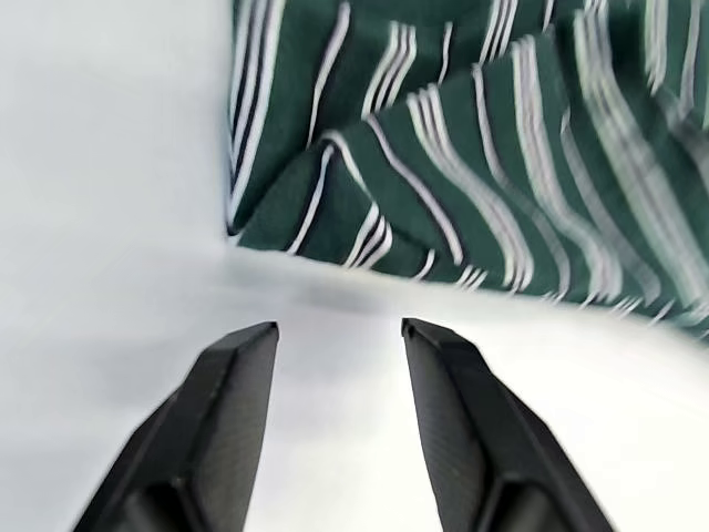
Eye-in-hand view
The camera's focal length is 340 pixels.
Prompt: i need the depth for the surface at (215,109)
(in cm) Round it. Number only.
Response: 12

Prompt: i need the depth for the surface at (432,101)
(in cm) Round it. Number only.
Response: 13

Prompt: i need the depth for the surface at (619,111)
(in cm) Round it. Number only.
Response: 16

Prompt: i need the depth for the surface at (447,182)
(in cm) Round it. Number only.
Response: 13

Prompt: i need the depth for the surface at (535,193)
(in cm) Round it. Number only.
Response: 15

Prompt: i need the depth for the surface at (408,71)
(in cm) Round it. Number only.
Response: 13

